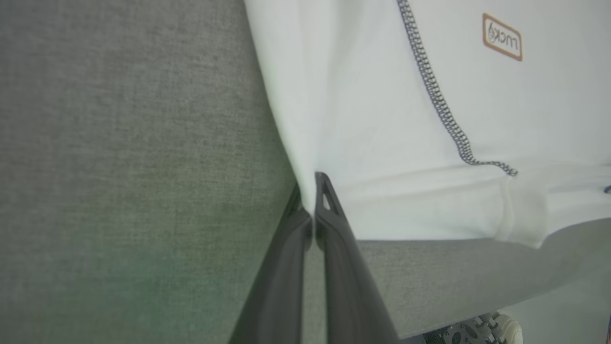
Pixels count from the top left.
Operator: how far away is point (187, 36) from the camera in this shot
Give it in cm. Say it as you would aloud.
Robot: ten centimetres
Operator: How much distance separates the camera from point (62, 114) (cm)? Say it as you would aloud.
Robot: nine centimetres
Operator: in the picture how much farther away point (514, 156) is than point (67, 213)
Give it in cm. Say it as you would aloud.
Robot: ten centimetres
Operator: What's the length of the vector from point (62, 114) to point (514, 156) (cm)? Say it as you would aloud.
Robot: twenty-nine centimetres
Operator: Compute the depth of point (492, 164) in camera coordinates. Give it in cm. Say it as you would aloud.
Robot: eighteen centimetres
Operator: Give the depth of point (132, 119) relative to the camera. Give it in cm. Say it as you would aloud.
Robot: nine centimetres
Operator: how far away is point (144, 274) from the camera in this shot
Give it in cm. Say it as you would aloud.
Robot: ten centimetres
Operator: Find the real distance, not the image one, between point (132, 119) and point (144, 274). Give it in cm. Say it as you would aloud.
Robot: seven centimetres
